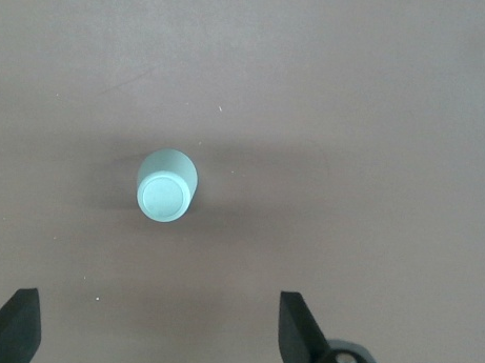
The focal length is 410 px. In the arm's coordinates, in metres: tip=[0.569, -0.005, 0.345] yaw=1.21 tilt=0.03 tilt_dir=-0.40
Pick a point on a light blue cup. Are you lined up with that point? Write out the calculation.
Light blue cup: pixel (168, 175)
Spot straight below the gripper: (178, 170)
Error right in the image ≈ -0.010 m
Error up in the image ≈ -0.003 m
Image right, in the arm's axes = (cos(yaw), sin(yaw)) = (cos(1.21), sin(1.21)) = (0.353, 0.936)
Image up, in the arm's axes = (-sin(yaw), cos(yaw)) = (-0.936, 0.353)
Move = error right · image right + error up · image up = -0.010 · (0.353, 0.936) + (-0.003) · (-0.936, 0.353) = (-0.001, -0.010) m
Goal = tip + move = (0.569, -0.005) + (-0.001, -0.010) = (0.568, -0.015) m
Length of the move = √((-0.001)² + (-0.010)²) = 0.010 m
Lined up (within 0.02 m)? 0.010 < 0.02, so yes
